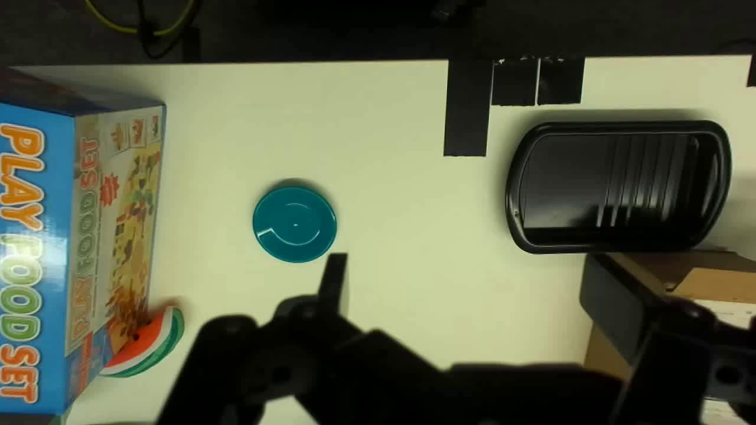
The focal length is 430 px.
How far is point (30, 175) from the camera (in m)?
0.34
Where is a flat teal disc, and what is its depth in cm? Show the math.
Pixel: (296, 221)
Opposite edges: (266, 251), (323, 194)
Apparent size = √((323 − 266)² + (251 − 194)²) = 81 px
Real size ≈ 9.9 cm
Distance = focal length × real size ÷ apparent size = 430 × 9.9 ÷ 81 = 52.6 cm
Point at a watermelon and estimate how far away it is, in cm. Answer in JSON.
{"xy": [149, 338], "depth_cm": 52.3}
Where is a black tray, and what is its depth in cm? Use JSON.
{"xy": [620, 185], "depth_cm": 51.5}
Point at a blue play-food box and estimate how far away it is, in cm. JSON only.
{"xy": [77, 225], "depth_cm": 36.1}
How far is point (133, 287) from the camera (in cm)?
49.4
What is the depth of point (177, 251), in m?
0.53
